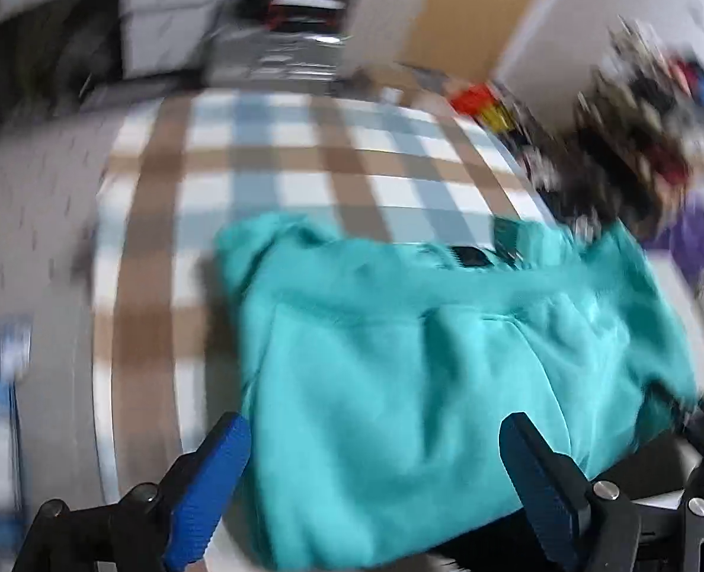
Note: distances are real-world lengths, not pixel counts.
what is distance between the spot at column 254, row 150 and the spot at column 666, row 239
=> ~1505 millimetres
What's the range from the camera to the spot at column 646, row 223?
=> ~1157 millimetres
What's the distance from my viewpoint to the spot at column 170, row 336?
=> ~293 millimetres
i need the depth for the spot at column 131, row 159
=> ~414 millimetres
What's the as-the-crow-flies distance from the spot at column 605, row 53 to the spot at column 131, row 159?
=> ~2110 millimetres
